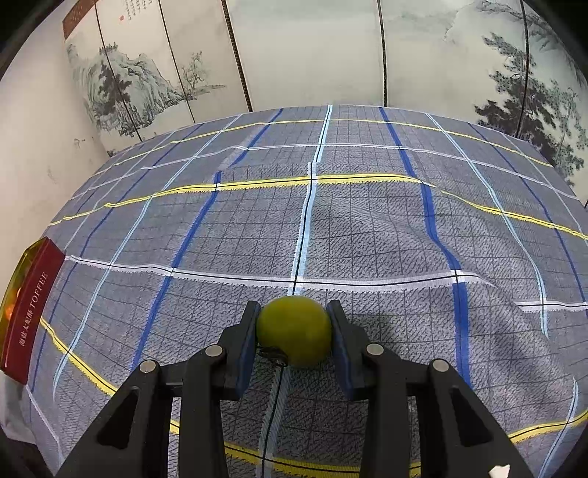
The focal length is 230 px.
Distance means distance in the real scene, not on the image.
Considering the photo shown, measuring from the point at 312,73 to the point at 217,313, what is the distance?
77.1cm

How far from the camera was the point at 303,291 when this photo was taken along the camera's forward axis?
140 mm

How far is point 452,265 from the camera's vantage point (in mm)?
114

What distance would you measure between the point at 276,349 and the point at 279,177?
0.549 ft

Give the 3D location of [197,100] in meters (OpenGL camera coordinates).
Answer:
(-0.463, 0.726, -0.852)

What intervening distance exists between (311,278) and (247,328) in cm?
6.3

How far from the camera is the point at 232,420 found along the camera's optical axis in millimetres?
92

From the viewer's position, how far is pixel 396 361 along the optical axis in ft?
0.224

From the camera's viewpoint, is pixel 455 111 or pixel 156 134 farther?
pixel 156 134

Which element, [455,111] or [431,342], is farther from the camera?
[455,111]

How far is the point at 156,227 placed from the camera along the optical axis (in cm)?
21.1

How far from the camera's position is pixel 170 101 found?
2.968ft

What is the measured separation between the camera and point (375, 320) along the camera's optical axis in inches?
4.70

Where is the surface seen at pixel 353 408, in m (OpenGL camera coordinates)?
(0.030, -0.079, -0.089)

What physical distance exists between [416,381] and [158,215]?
10.65 inches

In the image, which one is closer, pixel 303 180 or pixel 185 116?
pixel 303 180

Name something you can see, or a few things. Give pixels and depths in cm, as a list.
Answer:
- yellow-green fruit [294, 331]: 9.6 cm
- counter [367, 228]: 15.7 cm

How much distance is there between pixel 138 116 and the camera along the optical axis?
38.52 inches
